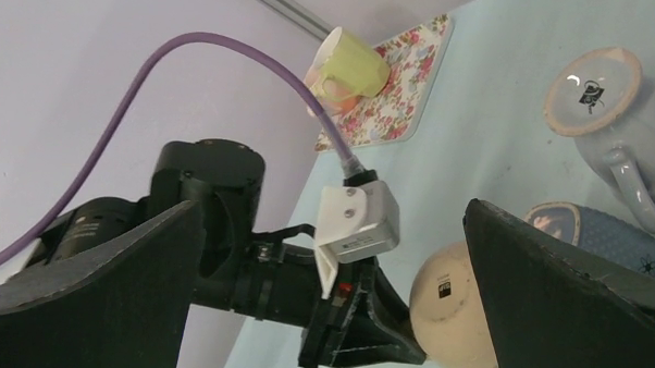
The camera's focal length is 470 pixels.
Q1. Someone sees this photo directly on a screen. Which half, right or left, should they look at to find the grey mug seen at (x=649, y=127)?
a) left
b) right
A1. b) right

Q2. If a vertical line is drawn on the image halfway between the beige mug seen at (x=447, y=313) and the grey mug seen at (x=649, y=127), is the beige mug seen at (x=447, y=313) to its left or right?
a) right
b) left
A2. b) left

